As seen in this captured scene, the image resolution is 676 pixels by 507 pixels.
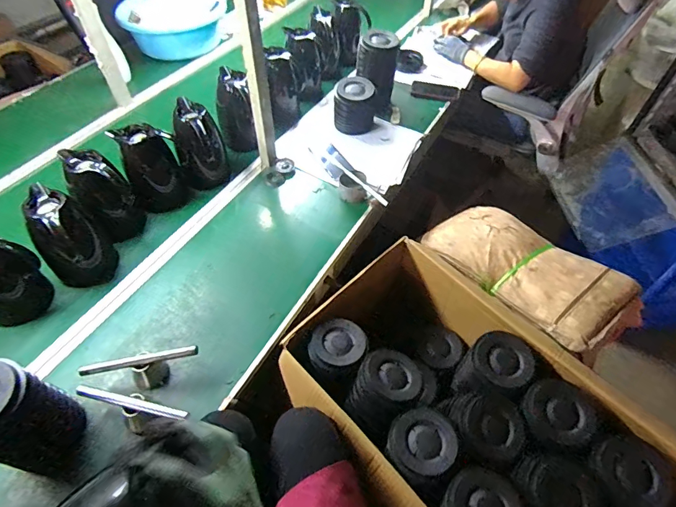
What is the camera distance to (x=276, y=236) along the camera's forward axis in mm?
1046

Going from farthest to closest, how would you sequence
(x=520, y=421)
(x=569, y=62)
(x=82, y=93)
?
(x=569, y=62) > (x=82, y=93) > (x=520, y=421)

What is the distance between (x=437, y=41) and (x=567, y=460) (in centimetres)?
150.2

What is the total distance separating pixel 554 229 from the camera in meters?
1.886

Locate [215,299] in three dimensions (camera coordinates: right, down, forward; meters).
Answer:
(-0.271, 0.101, 0.915)

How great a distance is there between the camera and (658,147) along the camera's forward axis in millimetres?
1400

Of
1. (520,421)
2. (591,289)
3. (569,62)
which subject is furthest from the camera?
(569,62)

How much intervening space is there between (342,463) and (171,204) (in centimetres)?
77.6

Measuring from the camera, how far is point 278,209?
1.113 m

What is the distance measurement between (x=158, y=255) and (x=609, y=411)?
0.981 m

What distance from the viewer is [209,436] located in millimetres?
373

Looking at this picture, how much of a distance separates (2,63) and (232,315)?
1805 mm

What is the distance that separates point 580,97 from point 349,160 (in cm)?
88.3

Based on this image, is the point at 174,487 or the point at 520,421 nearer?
the point at 174,487

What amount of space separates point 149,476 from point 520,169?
1.913m

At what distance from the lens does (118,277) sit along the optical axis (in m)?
0.939

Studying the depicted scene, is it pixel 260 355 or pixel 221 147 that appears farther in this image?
pixel 221 147

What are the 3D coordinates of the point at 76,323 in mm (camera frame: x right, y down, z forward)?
(-542, 146, 859)

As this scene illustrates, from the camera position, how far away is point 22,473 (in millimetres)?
678

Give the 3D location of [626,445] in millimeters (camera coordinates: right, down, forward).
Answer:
(498, 331, 714)

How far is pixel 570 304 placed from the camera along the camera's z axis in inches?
38.75

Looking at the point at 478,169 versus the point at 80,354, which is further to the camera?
the point at 478,169

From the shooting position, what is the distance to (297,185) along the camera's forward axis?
1.146 metres
